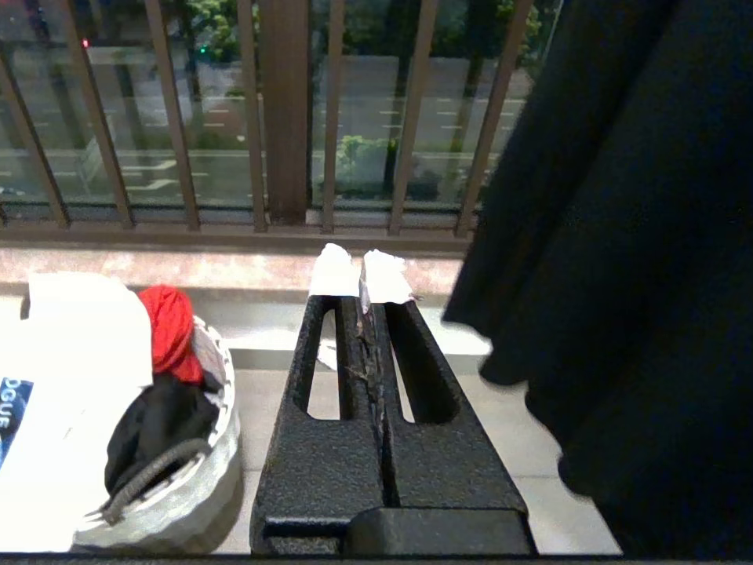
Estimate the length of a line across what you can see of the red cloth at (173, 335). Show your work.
True size ~ 6.2 cm
Endpoints: (152, 340), (192, 332)
Size in the image = sqrt((192 - 152)**2 + (340 - 332)**2) = 41 px
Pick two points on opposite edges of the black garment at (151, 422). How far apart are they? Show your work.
True size ~ 14.8 cm
Endpoints: (108, 450), (202, 392)
Size in the image = sqrt((202 - 108)**2 + (450 - 392)**2) = 110 px
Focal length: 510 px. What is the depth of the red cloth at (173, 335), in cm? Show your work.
Distance = focal length * true size / size in the image = 510 * 6.2 / 41 = 77.1 cm
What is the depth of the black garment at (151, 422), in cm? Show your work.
Distance = focal length * true size / size in the image = 510 * 14.8 / 110 = 68.6 cm
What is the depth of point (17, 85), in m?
0.82
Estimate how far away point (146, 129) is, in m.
0.87
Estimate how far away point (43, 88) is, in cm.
82.0
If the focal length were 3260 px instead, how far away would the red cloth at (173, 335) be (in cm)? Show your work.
Distance = focal length * true size / size in the image = 3260 * 6.2 / 41 = 493.0 cm
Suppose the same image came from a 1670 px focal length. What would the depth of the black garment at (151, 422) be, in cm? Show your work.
Distance = focal length * true size / size in the image = 1670 * 14.8 / 110 = 224.7 cm
